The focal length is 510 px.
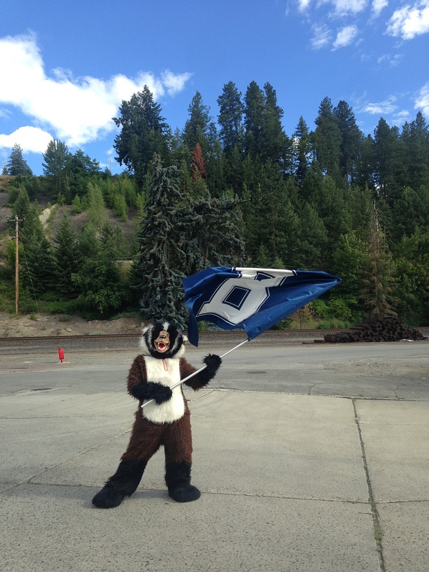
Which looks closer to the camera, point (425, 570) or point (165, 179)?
point (425, 570)

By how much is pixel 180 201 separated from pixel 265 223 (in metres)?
16.7

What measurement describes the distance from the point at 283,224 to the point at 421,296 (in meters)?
16.0

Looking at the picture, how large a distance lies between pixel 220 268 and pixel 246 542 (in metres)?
2.81

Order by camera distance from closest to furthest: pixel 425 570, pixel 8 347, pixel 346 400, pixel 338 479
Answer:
pixel 425 570 < pixel 338 479 < pixel 346 400 < pixel 8 347

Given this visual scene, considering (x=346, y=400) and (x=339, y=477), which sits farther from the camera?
(x=346, y=400)

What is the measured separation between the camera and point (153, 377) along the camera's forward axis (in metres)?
4.56

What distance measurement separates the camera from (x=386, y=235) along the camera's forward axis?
65750 mm

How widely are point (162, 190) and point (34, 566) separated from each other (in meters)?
35.9

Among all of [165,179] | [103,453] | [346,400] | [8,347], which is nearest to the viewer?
[103,453]

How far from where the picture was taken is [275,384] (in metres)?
11.9

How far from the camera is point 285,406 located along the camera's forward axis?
29.9 feet

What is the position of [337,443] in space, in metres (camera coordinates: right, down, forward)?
(1.58, 2.03, 6.54)

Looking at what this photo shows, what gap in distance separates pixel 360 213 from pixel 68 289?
37.7m

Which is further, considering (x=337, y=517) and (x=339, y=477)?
(x=339, y=477)

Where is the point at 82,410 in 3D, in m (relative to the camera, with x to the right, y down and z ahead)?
(-2.37, 2.23, 9.15)

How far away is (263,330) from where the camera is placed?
216 inches

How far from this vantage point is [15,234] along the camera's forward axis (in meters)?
47.8

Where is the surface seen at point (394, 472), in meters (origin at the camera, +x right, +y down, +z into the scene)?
(1.89, 1.95, 5.34)

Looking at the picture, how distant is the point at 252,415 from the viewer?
8.36 meters

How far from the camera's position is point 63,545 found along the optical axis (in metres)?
3.71

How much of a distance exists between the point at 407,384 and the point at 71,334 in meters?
27.4

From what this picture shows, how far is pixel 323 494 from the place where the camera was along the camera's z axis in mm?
4703
